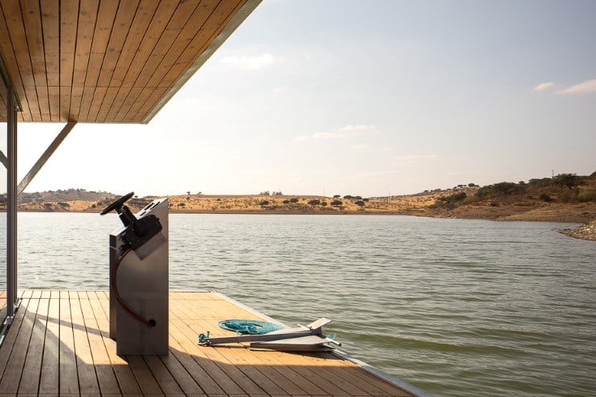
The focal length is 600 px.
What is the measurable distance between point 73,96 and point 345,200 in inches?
2832

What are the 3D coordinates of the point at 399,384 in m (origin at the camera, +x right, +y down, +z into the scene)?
(0.63, 1.16, 3.71)

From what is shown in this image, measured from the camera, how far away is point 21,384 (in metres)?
3.56

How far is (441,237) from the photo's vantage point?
3574cm

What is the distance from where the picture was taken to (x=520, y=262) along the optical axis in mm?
21005

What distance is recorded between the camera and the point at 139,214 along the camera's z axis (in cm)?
450

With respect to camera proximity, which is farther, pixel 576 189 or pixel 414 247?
pixel 576 189

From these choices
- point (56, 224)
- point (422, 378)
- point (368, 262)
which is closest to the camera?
point (422, 378)

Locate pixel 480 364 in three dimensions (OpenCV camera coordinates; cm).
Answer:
(210, 192, 688)

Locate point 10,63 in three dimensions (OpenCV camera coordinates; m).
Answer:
(-2.25, -1.06, 4.70)

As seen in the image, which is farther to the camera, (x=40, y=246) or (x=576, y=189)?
(x=576, y=189)

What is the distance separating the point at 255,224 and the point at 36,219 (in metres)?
32.2

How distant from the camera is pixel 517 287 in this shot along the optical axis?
14876 mm

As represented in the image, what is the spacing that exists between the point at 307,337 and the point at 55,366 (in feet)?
6.14

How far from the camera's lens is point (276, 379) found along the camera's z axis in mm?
3763

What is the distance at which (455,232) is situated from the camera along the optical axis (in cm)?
4253

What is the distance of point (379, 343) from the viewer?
7.77 metres

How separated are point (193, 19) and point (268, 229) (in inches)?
1698

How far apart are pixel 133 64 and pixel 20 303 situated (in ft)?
11.3

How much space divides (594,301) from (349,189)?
196 ft

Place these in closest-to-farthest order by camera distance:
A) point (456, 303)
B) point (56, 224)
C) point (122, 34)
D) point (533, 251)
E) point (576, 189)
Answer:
point (122, 34) → point (456, 303) → point (533, 251) → point (576, 189) → point (56, 224)

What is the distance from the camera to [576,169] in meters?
52.4

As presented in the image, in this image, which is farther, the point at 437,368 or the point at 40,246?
the point at 40,246
